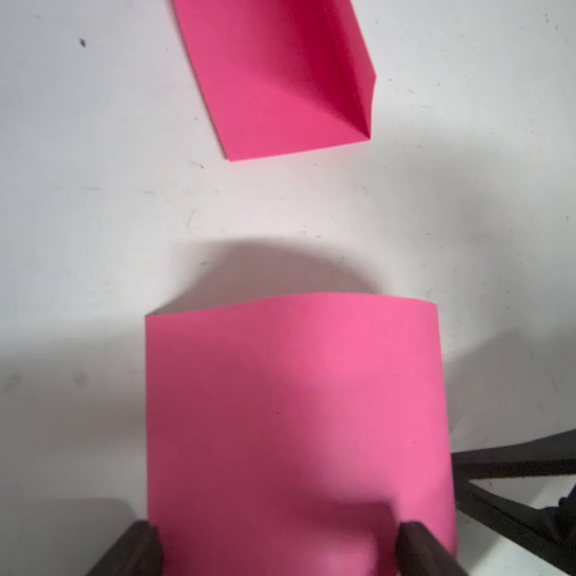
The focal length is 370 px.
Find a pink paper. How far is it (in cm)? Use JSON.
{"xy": [301, 452], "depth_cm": 8.5}
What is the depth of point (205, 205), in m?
0.12
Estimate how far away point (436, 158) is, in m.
0.19
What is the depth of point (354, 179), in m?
0.15
